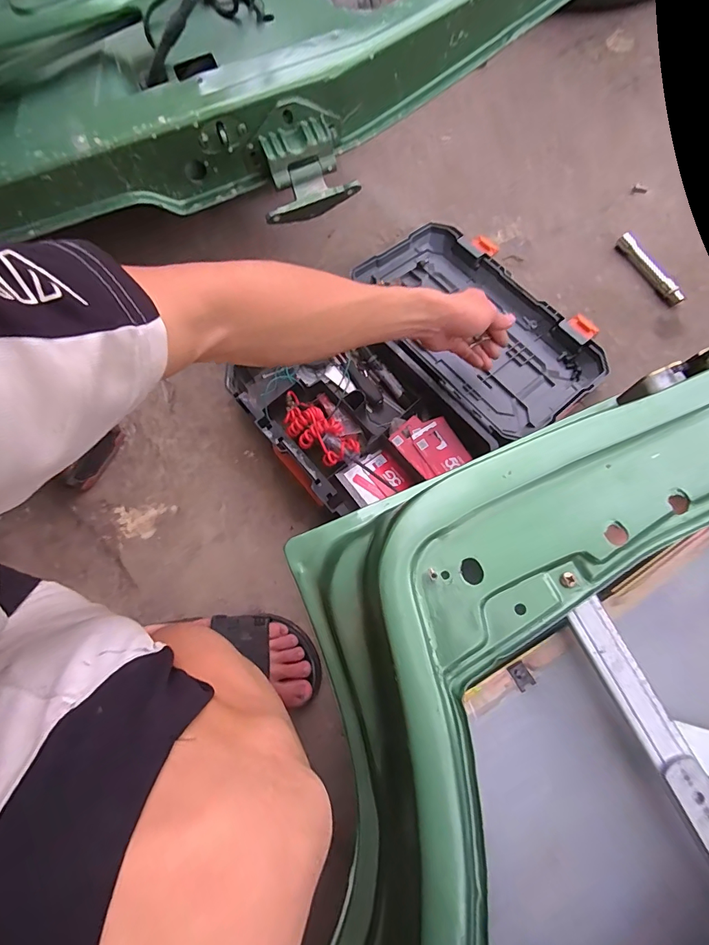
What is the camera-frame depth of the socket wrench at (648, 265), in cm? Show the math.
Edge pixels: (619, 237), (679, 303)
Actual span parallel to the image plane: about 14.8 cm
Span in the image = sqrt((679 - 619)^2 + (303 - 237)^2) = 89 px
Focal length: about 420 px
Depth = focal length * actual span / span in the image = 420 * 14.8 / 89 = 69.8 cm
